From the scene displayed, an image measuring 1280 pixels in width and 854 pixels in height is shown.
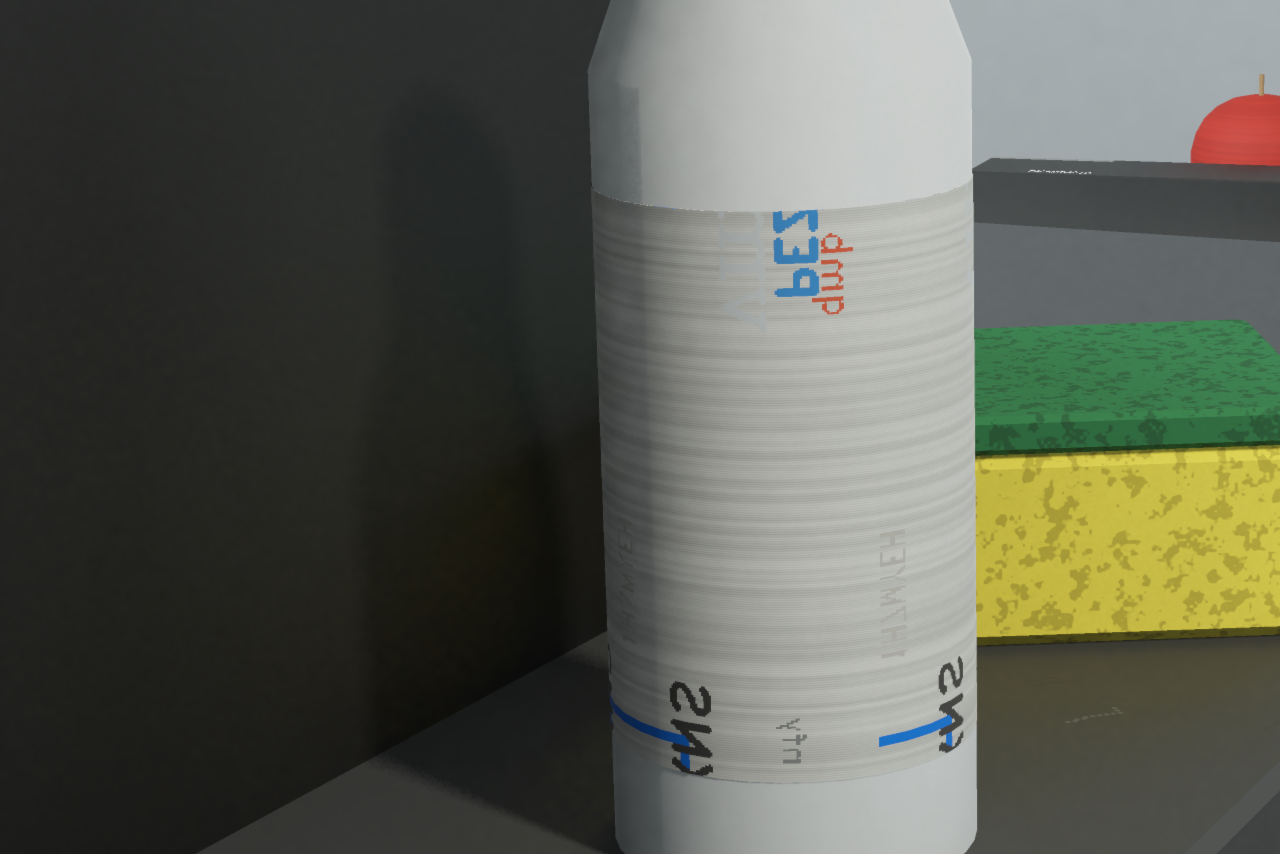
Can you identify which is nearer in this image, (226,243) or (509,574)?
(226,243)

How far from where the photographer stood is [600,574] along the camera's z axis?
19.55 inches

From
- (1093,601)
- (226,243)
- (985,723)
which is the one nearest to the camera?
(226,243)

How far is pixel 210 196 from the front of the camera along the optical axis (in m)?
0.40

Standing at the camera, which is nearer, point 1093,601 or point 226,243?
point 226,243

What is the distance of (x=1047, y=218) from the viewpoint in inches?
59.43

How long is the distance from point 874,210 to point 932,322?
0.057ft

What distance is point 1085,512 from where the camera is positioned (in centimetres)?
48.0

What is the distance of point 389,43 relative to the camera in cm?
43.3

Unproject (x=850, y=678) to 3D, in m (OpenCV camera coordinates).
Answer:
(0.026, 0.031, 0.386)

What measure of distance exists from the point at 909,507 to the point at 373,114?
3.88 inches

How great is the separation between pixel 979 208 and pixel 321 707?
43.92 inches

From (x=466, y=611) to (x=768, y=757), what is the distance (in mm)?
88

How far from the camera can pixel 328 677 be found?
1.428ft

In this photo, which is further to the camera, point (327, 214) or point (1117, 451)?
point (1117, 451)

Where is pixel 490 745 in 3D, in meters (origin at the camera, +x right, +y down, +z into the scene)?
(-0.021, 0.045, 0.450)

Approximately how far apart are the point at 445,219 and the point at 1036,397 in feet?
0.33

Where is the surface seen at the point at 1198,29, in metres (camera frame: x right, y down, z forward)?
(0.689, -0.490, 3.913)

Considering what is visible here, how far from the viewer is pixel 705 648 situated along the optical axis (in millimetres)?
387

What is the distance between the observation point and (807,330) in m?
0.38

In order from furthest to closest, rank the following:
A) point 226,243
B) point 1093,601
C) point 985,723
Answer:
point 1093,601 → point 985,723 → point 226,243

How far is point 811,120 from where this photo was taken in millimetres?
369

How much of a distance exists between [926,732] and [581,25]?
0.447ft
